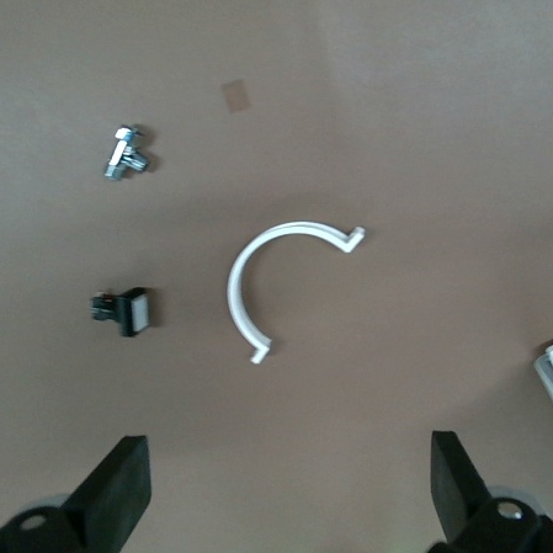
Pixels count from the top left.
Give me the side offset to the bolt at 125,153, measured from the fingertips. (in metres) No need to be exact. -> left by 0.20 metres
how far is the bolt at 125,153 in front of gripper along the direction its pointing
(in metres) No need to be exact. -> approx. 0.35 metres
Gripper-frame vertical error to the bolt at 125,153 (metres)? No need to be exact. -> up by 0.15 metres
